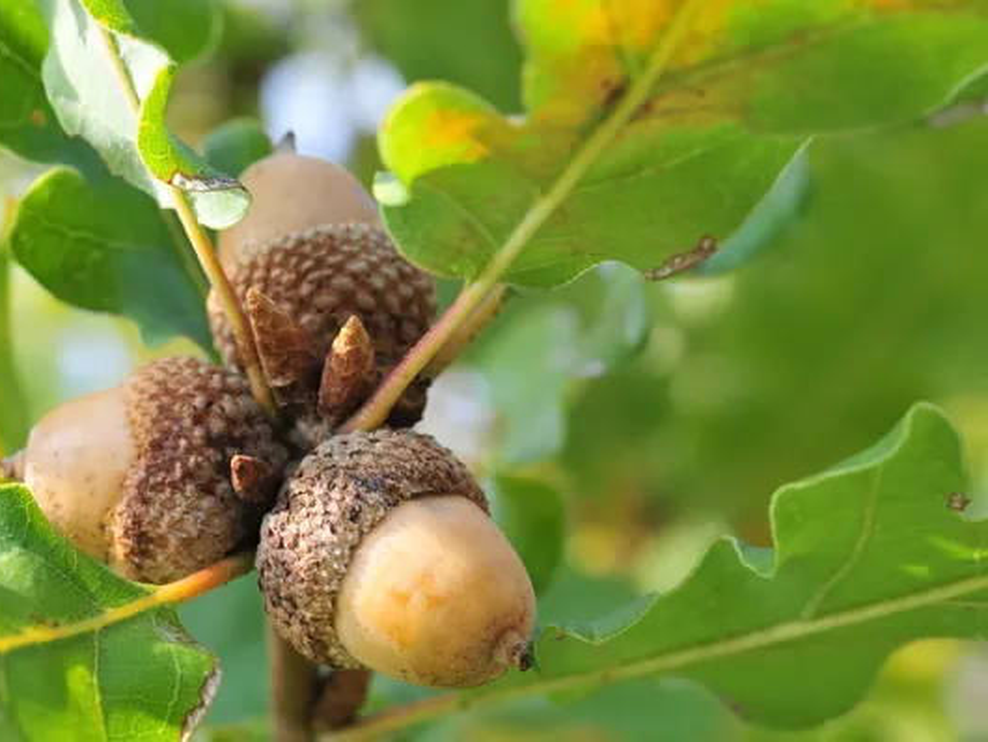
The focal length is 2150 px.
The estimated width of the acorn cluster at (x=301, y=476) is 3.3 centimeters.
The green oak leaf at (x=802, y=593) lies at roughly 17.0 centimeters from the camera.
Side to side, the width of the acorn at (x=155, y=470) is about 1.6 centimeters.
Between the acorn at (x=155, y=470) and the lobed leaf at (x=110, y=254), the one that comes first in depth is the acorn.
